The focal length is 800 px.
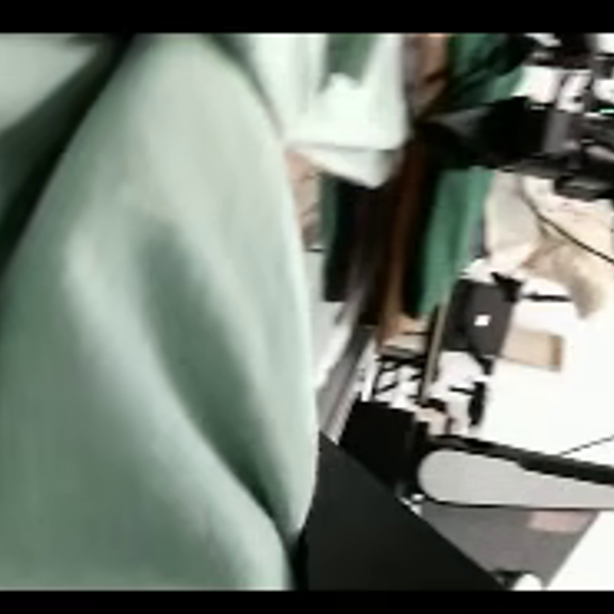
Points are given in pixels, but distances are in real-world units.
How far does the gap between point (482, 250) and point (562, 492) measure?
1407 millimetres

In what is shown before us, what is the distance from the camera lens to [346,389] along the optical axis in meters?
0.83

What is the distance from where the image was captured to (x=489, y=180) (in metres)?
0.94

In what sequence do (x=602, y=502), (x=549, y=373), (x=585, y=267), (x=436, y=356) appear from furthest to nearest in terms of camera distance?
(x=549, y=373)
(x=436, y=356)
(x=585, y=267)
(x=602, y=502)

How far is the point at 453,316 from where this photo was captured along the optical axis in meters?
3.10

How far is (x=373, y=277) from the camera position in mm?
902

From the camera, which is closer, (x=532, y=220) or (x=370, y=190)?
(x=370, y=190)

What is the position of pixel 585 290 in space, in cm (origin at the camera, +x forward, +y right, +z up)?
(197.8, 68.4, 4.1)

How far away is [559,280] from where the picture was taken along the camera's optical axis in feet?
6.76

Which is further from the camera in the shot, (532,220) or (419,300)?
(532,220)

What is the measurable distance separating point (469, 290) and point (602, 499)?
91.74 inches

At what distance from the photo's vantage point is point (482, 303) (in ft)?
9.98

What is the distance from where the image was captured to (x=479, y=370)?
128.52 inches

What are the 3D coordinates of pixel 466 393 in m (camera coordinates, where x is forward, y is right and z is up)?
(3.244, 0.646, -0.351)

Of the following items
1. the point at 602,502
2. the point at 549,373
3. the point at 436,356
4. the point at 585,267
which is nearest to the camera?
the point at 602,502

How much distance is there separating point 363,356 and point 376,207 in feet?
0.55

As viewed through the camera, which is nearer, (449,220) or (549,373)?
(449,220)

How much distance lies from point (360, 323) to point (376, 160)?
10.82 inches

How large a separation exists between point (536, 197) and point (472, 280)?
3.126 ft

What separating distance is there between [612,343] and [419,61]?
4308 millimetres

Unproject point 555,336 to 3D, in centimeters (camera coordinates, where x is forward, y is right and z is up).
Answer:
(476.7, 147.6, -17.8)

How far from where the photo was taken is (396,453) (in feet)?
2.56

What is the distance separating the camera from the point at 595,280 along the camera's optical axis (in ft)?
6.49
